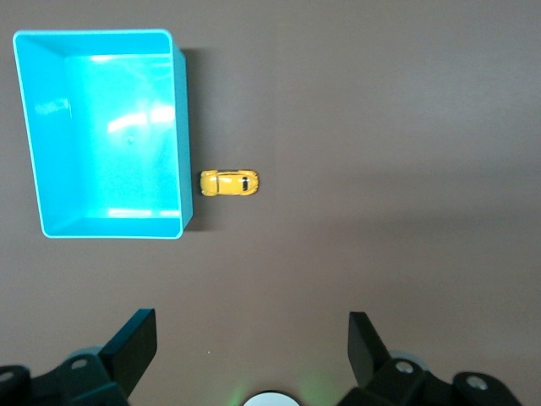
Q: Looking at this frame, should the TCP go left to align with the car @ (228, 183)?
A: yes
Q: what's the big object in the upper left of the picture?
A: it's an open, rectangular plastic bin.
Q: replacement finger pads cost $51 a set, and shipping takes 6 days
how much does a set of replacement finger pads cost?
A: $51 a set
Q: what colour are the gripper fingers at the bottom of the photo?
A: black
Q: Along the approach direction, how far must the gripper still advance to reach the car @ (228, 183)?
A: 0.436 m
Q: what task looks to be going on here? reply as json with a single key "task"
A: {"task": "putting the toy car in the bin"}
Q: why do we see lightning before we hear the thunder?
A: light travels much faster than sound, so the flash reaches us first.
